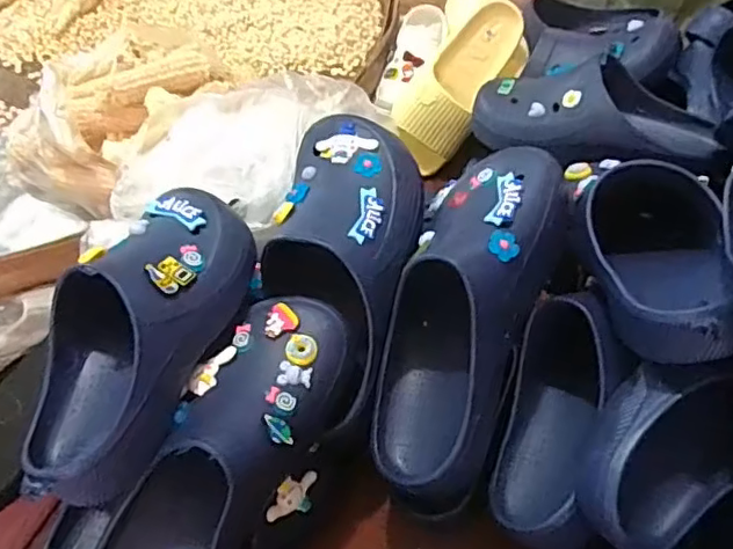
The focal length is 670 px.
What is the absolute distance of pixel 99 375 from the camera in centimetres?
50.5

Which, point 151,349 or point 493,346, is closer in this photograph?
point 151,349

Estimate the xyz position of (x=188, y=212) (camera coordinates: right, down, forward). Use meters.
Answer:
(-0.145, -0.051, 0.544)

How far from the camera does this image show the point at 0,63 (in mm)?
1054

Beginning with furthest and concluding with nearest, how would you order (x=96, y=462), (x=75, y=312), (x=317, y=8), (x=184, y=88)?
(x=317, y=8) > (x=184, y=88) > (x=75, y=312) > (x=96, y=462)

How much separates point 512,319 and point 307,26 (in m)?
0.735

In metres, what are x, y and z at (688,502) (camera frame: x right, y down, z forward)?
(0.234, 0.166, 0.485)

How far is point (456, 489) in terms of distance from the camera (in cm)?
50.6

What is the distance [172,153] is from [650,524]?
54.2 cm

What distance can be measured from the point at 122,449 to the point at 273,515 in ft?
0.488

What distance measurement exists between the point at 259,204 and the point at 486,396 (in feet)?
0.982

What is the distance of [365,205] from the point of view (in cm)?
58.3

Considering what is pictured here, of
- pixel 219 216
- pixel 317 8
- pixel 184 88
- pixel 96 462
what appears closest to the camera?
pixel 96 462

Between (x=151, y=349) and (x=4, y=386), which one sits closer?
(x=151, y=349)

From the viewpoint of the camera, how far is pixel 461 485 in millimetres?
506

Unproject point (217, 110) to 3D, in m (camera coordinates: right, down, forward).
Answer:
(-0.152, -0.167, 0.678)

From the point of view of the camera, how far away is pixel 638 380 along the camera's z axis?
0.489m

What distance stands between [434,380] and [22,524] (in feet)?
1.282

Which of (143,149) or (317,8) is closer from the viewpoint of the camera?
(143,149)

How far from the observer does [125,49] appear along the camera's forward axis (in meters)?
0.785

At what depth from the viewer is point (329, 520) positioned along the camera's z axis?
1.955 feet

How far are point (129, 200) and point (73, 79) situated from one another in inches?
9.73

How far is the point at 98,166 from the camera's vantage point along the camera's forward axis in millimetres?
739
